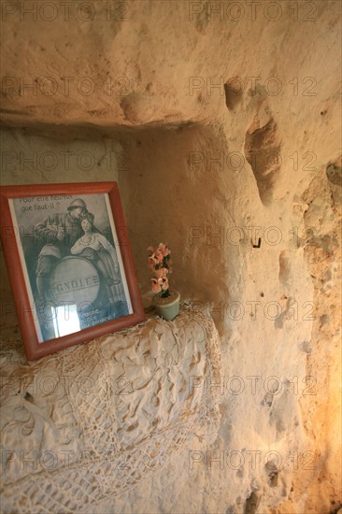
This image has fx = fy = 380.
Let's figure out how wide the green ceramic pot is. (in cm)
~5 cm.
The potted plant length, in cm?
~12 cm.
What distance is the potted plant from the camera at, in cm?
~58 cm.
